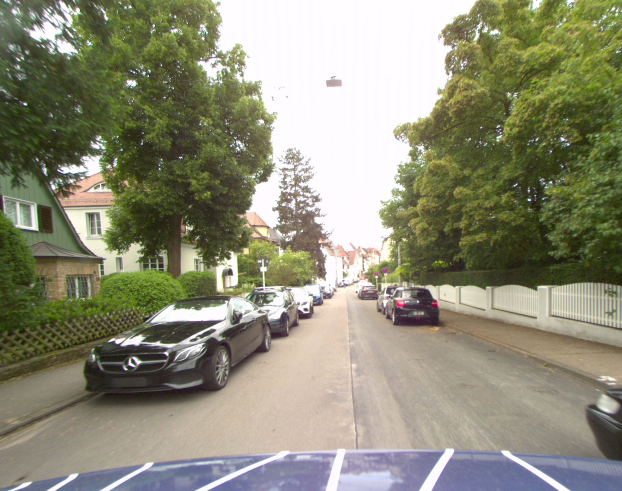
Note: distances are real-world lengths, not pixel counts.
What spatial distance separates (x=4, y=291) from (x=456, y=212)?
11.2 meters

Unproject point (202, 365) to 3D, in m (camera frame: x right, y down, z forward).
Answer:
(-1.53, 1.73, 4.56)

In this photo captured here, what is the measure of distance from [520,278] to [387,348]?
20.2 feet

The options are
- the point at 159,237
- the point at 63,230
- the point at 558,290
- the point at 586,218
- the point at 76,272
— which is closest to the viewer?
the point at 586,218

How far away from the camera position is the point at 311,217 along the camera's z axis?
54552mm

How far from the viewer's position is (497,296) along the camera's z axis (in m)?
11.4

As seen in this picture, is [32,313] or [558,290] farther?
[558,290]

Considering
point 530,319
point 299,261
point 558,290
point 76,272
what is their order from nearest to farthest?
point 558,290
point 530,319
point 76,272
point 299,261

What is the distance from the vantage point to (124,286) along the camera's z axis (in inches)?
440

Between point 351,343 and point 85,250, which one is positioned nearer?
point 351,343

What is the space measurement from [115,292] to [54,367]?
4.51 metres

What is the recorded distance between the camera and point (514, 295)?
10.3m

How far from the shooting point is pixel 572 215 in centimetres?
676

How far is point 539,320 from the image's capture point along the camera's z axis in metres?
8.71

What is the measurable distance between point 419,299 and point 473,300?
304 cm

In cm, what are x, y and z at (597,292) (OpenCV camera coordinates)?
(665, 107, 670)

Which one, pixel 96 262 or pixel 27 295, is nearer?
pixel 27 295

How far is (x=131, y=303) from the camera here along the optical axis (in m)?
9.75

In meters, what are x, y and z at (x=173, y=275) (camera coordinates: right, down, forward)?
(-7.95, 1.93, 19.82)

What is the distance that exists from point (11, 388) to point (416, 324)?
11.9 m

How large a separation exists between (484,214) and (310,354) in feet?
21.6

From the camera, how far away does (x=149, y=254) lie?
20.1m

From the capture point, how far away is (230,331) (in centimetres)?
576
